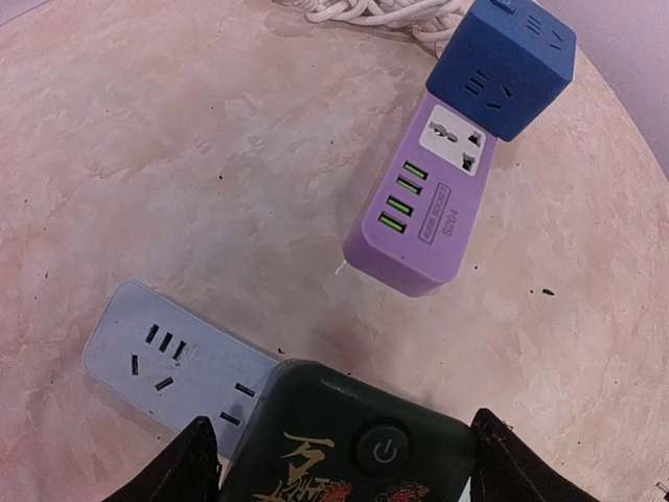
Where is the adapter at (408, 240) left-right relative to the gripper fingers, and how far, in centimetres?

right: 3.0cm

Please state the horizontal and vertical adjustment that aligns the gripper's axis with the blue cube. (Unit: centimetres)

right: 8.0cm; up: 10.2cm

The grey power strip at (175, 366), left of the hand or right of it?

left

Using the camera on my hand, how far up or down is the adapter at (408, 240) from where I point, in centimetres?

up: 2.2cm

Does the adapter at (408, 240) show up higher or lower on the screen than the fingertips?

higher

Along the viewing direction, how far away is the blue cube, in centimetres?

14.7cm

